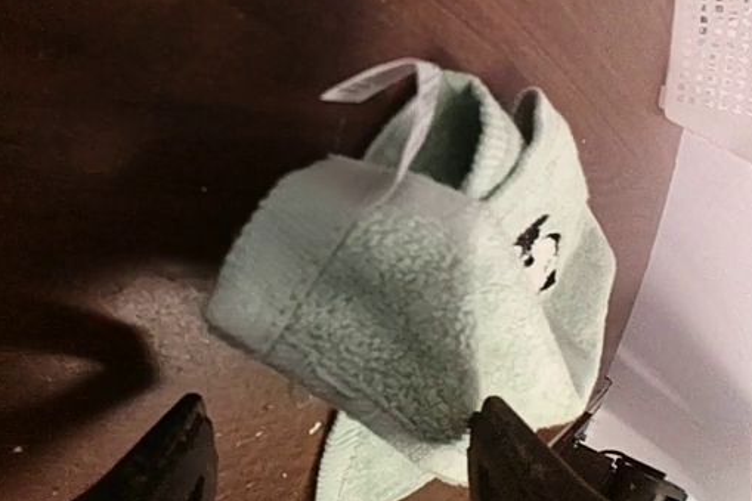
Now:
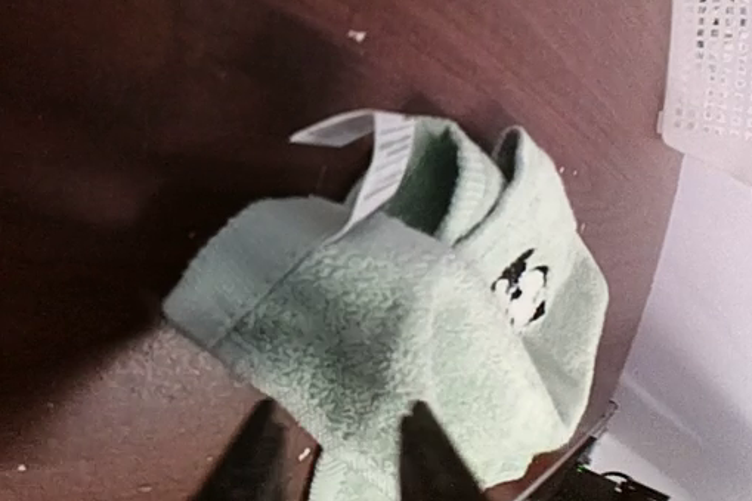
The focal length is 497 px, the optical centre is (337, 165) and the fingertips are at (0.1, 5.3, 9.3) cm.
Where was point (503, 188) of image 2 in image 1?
[522, 149]
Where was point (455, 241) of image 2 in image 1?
[476, 202]
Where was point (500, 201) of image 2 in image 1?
[520, 162]
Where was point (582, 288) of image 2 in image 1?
[591, 259]
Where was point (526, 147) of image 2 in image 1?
[544, 108]
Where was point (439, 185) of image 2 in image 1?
[458, 143]
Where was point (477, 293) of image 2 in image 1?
[503, 252]
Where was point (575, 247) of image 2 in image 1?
[584, 216]
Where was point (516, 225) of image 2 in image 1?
[534, 188]
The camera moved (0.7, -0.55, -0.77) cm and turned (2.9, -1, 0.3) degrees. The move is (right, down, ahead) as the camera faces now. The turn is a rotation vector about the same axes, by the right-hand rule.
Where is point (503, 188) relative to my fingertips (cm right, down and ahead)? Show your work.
Same point in image 1: (522, 149)
Lens distortion: too large to triangulate
Depth by eye ≈ 15.7 cm
Right of the camera ≈ 5.4 cm
Down from the camera ≈ 0.8 cm
From the fingertips = (right, down, depth) − fingertips = (5.4, 0.8, 15.7) − (0.1, 5.3, 9.3) = (5.3, -4.5, 6.4) cm
Between the fingers? no
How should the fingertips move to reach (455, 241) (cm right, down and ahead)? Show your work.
Same point in image 1: (476, 202)
Lens distortion: small
With the camera's turn undone = (476, 202) rotated by (-2.9, 1, -0.3) degrees = (486, 227)
Shift in x = 486 − 455 = 31 px
Pixels from centre = 486 − 337 = 149 px
Depth = (focal length × move right − pixels from centre × move ahead) / shift = (497 × 0.7 − 149 × (-0.77)) / 31 = (347.9 − (-114.73)) / 31 = 462.63 / 31 = 14.9 cm
Right of the camera = (x − centre x) × depth / focal length = (455 − 337) × 14.9 / 497 = 3.5 cm
Down from the camera = (y − centre y) × depth / focal length = (241 − 165) × 14.9 / 497 = 2.3 cm
From the fingertips = (right, down, depth) − fingertips = (3.5, 2.3, 14.9) − (0.1, 5.3, 9.3) = (3.4, -3.0, 5.6) cm
Between the fingers? no
